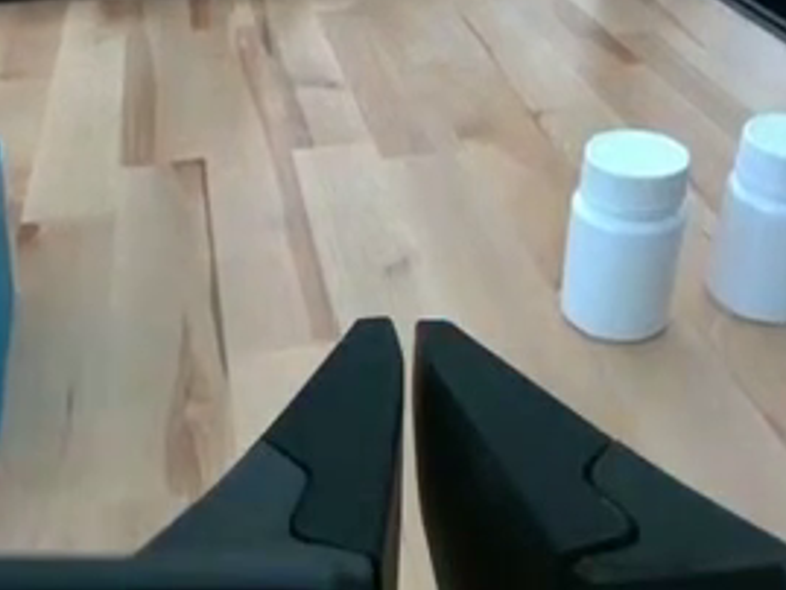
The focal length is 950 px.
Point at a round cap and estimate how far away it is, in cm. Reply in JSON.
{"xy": [635, 182], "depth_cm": 31.9}
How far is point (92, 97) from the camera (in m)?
0.550
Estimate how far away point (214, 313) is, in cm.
37.5
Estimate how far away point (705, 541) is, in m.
0.059
